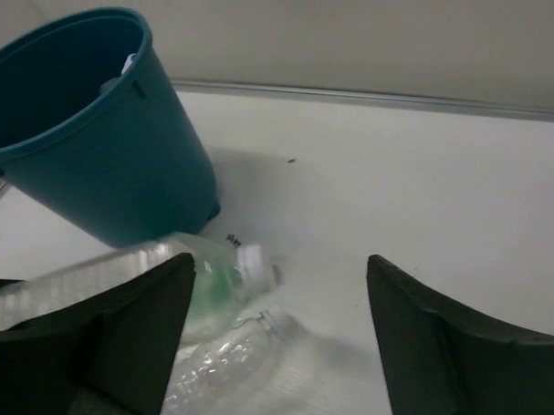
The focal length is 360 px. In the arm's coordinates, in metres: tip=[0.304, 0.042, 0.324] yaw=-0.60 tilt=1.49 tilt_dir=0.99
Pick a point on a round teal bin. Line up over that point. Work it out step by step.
Round teal bin: pixel (115, 159)
Where the gripper would land: (348, 391)
Offset right in the picture ≈ -0.207 m
Offset up in the picture ≈ 0.194 m
Picture right, in the arm's axes = (cos(yaw), sin(yaw)) = (cos(-0.60), sin(-0.60)) = (0.825, -0.565)
Picture up, in the arm's axes = (-sin(yaw), cos(yaw)) = (0.565, 0.825)
Move = offset right × picture right + offset up × picture up = -0.207 × (0.825, -0.565) + 0.194 × (0.565, 0.825) = (-0.061, 0.277) m
Goal = tip + move = (0.304, 0.042) + (-0.061, 0.277) = (0.243, 0.319) m
Length of the move = √((-0.061)² + 0.277²) = 0.284 m
Lined up before moving (within 0.02 m)? 0.284 ≥ 0.02, so no
